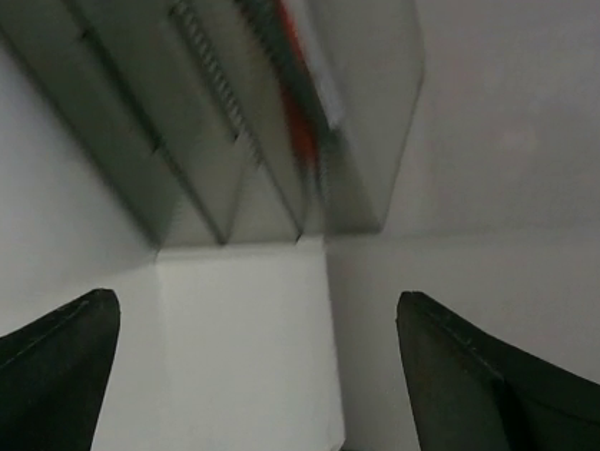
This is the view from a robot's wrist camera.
What's the depth to the spot at pixel (x=135, y=118) (cm)? Roughly is fine. Just the number.
30
Compare the spot at pixel (x=35, y=205) with the spot at pixel (x=222, y=418): which one is closer to the camera?
spot at pixel (x=35, y=205)
Which is the more distant of the spot at pixel (x=212, y=410) and the spot at pixel (x=80, y=251)?
spot at pixel (x=212, y=410)
Identify whichever of the spot at pixel (x=516, y=83) and the spot at pixel (x=271, y=3) lies farther from the camera.
spot at pixel (x=516, y=83)
Distance from the spot at pixel (x=516, y=83) to the spot at pixel (x=80, y=251) (cm)? Roughly is fine. Just the number.
37
